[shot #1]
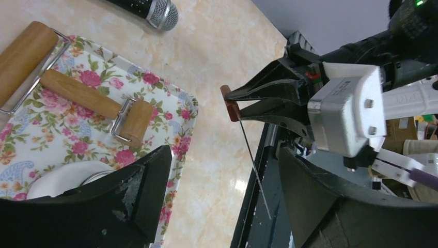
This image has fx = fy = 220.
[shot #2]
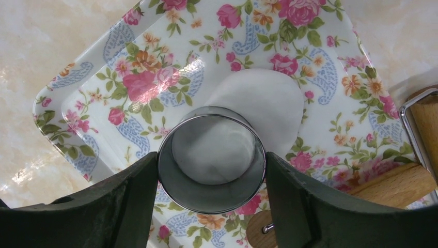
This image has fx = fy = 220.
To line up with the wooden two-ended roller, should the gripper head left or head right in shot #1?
Left
